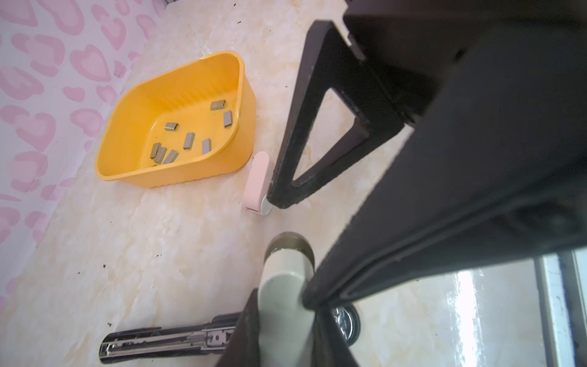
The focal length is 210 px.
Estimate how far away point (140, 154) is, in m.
0.362
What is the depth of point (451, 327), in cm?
16.4
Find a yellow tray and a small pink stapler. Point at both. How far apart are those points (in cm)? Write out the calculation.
Yellow tray: pixel (174, 97), depth ~ 35.6 cm
Small pink stapler: pixel (255, 203), depth ~ 22.9 cm
Offset in the image plane ~ 22.6 cm
Depth offset = 35.6 - 22.9 = 12.7 cm
Distance = sqrt(offset in the image plane**2 + depth offset**2) = sqrt(22.6**2 + 12.7**2) = 25.9 cm
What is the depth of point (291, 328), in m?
0.076
